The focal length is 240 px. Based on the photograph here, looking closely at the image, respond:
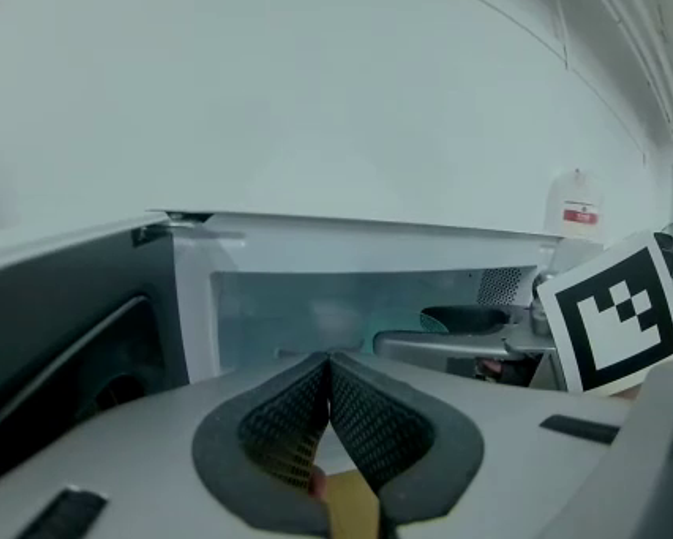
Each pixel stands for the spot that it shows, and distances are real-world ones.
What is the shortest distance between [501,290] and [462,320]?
71 millimetres

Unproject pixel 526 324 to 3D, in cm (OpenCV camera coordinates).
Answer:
(14.0, 4.4, 15.2)

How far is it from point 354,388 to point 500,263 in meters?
0.155

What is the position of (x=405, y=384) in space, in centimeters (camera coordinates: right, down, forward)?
(2.4, 4.1, 8.1)

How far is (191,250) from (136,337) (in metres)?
0.049

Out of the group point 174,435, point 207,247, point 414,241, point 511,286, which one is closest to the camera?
point 174,435

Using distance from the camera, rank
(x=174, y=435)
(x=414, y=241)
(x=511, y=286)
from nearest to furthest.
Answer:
(x=174, y=435), (x=414, y=241), (x=511, y=286)

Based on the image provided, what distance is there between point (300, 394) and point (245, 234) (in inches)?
2.89

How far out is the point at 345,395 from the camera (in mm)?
98

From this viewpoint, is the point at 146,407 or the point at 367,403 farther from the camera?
the point at 367,403

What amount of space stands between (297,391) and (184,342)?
70mm

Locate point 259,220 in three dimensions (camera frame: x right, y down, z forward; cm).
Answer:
(-3.6, -2.2, 10.6)

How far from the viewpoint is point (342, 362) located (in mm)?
101

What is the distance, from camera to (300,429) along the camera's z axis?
0.090m

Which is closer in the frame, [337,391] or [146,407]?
[146,407]

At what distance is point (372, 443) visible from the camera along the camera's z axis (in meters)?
0.084

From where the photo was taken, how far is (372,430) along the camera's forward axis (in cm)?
8.4

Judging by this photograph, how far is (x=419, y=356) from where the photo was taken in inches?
5.93

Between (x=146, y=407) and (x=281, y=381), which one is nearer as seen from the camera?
(x=146, y=407)

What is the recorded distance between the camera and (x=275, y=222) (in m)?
0.108

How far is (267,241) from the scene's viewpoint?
11.1 cm

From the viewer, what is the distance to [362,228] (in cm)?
12.3

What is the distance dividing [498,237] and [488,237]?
0.012 m
